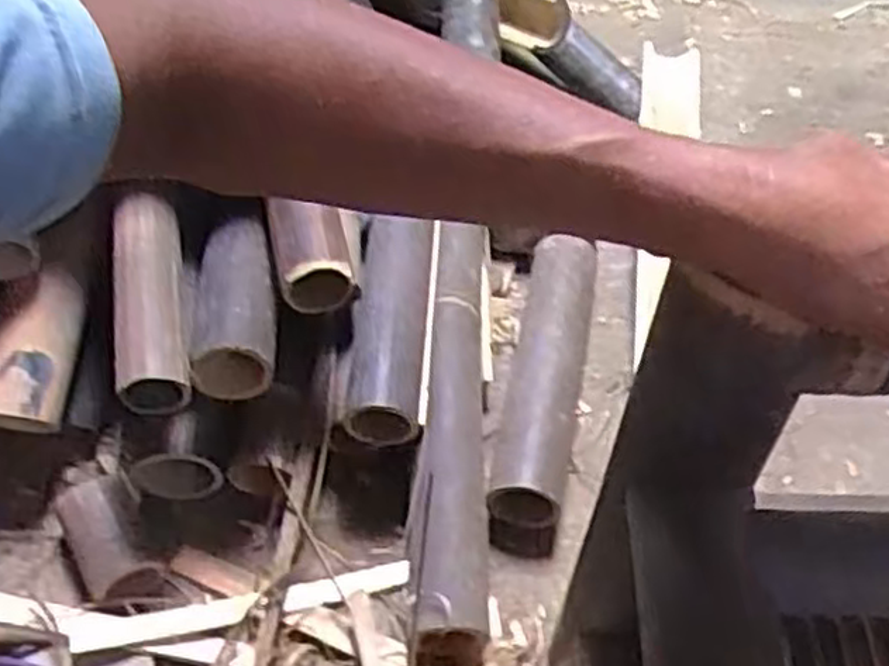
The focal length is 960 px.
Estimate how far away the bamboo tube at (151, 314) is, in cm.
73.6
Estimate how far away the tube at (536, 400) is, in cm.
90.1
